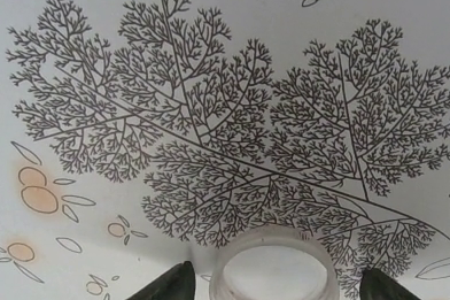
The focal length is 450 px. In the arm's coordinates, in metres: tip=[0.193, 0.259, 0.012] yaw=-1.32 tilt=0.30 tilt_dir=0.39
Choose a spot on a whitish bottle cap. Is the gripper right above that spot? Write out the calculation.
Whitish bottle cap: pixel (274, 281)
Where the gripper would land: (277, 268)
Gap right in the image ≈ 0.000 m
Gap up in the image ≈ -0.005 m
Image right, in the arm's axes = (cos(yaw), sin(yaw)) = (cos(-1.32), sin(-1.32)) = (0.248, -0.969)
Image up, in the arm's axes = (-sin(yaw), cos(yaw)) = (0.969, 0.248)
Move = gap right * image right + gap up * image up = 0.000 * (0.248, -0.969) + (-0.005) * (0.969, 0.248) = (-0.005, -0.001) m
Goal = tip + move = (0.193, 0.259) + (-0.005, -0.001) = (0.188, 0.258) m
Distance to move = sqrt((-0.005)^2 + (-0.001)^2) = 0.005 m
Lined up (within 0.02 m)? 0.005 < 0.02, so yes
